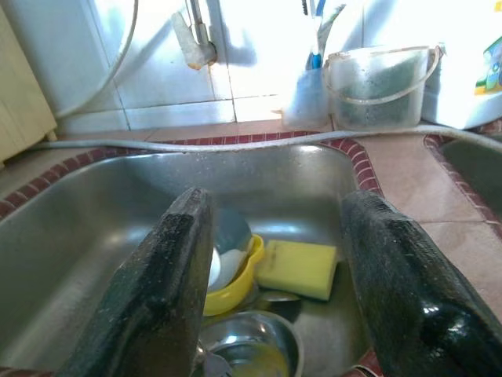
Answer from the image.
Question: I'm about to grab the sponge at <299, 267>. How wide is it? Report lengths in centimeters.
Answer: Around 8.9 centimeters, I'd say.

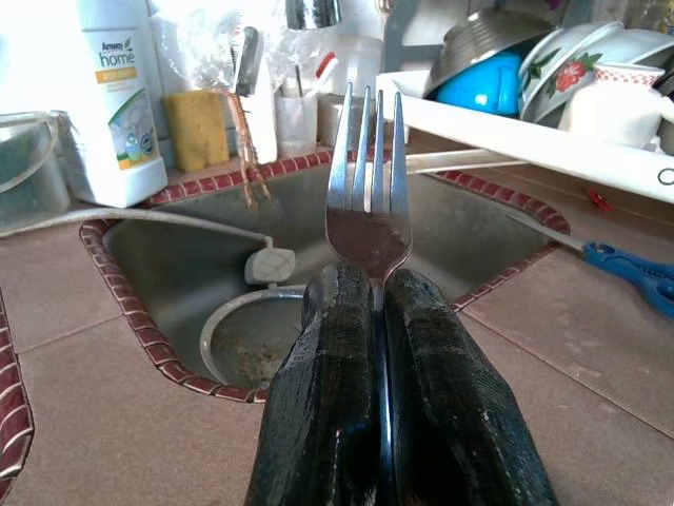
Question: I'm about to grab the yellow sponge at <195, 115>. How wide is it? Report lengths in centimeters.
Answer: Around 6.4 centimeters, I'd say.

